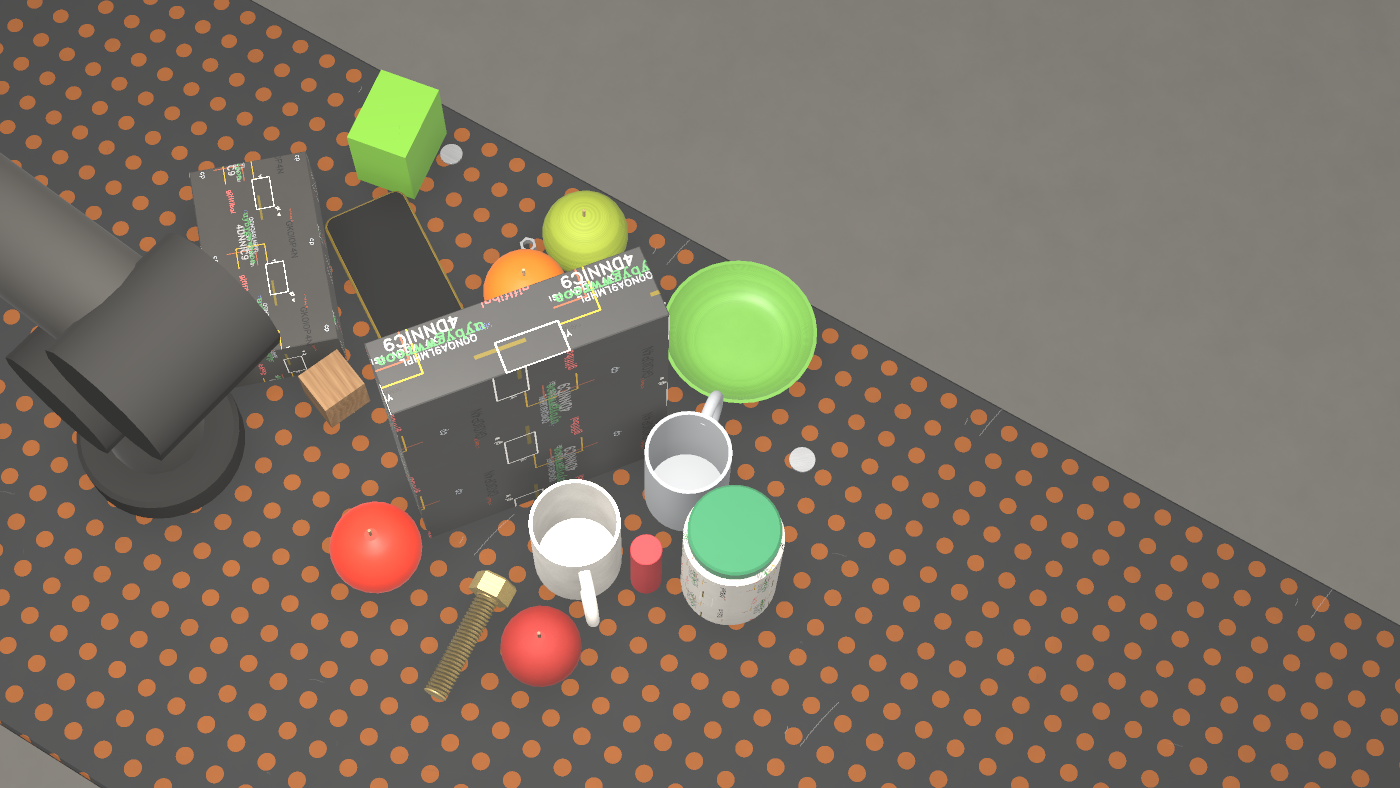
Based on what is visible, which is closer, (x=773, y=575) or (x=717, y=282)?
(x=773, y=575)

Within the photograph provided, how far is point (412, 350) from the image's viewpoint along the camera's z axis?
1.461 metres

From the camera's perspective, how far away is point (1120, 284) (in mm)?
2636

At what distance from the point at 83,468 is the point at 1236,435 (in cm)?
145.8

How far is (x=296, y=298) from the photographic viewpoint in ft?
5.629

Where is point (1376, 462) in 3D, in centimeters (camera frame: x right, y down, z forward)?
(83.4, 8.4, 255.6)

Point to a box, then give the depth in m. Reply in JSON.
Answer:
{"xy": [526, 389], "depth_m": 1.498}

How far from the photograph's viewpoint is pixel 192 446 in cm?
167.9

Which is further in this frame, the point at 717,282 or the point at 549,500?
the point at 717,282

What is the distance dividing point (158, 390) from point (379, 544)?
0.367 meters

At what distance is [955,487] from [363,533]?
0.490 meters

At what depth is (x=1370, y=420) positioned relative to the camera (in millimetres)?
2576

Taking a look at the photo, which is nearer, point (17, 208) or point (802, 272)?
point (17, 208)

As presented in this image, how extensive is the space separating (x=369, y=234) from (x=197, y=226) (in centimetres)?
14.7

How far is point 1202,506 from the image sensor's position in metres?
2.529

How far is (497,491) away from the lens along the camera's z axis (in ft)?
5.470

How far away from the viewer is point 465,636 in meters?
1.651

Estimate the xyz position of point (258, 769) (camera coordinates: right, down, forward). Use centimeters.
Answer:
(-34.8, 29.6, 163.2)
